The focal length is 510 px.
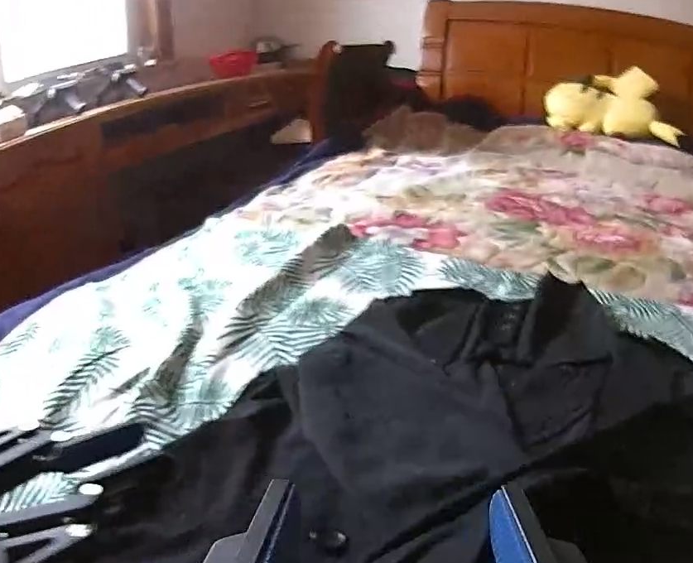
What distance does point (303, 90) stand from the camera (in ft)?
6.659

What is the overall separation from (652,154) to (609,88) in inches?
13.44

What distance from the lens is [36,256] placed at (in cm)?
114.4

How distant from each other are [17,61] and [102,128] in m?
0.612

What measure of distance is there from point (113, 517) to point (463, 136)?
4.936ft

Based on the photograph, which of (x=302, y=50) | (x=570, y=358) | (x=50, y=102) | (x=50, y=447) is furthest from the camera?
(x=302, y=50)

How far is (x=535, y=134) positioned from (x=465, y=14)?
25.87 inches

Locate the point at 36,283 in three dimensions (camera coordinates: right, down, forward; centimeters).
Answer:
(-80.5, -2.6, 115.1)

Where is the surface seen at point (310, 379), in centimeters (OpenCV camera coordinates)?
(-3.5, 9.1, 47.2)

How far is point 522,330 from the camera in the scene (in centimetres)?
55.5

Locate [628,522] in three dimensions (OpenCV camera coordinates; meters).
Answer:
(0.194, 0.161, 0.282)

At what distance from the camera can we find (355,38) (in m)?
2.101

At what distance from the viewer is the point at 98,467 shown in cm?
24.3

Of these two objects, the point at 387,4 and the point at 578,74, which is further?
the point at 387,4

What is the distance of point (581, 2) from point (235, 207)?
4.978 ft

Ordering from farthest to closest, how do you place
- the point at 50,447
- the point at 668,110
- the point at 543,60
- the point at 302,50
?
the point at 302,50 > the point at 543,60 > the point at 668,110 > the point at 50,447

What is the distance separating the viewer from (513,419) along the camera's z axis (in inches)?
17.11

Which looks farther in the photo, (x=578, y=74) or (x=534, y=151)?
(x=578, y=74)

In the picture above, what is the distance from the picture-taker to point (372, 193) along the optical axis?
1.115 metres

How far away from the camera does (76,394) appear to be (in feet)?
1.589

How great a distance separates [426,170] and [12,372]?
1.044 meters

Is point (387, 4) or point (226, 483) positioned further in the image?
point (387, 4)

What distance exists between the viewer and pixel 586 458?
13.15 inches
